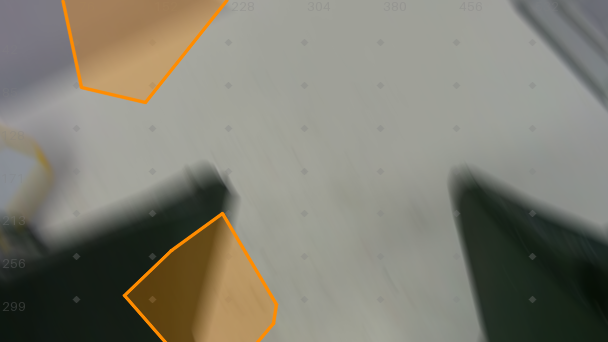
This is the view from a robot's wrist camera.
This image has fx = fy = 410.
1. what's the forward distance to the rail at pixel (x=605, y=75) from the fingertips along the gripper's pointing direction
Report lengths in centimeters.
18.6 centimeters.
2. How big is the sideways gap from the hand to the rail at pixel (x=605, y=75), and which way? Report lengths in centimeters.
22.9 centimeters right.
